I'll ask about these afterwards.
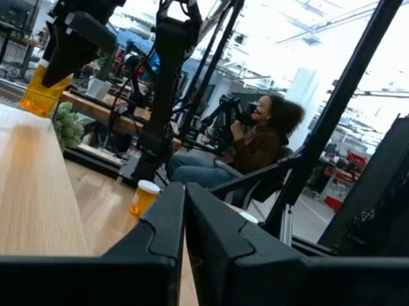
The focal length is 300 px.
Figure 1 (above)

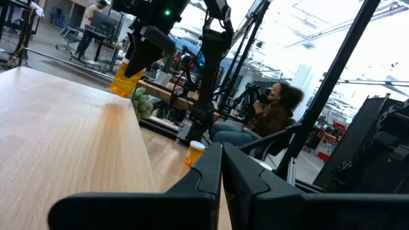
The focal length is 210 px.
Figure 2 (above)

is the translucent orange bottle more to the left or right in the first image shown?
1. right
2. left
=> 2
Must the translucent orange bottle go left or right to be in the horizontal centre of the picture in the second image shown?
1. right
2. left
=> 1
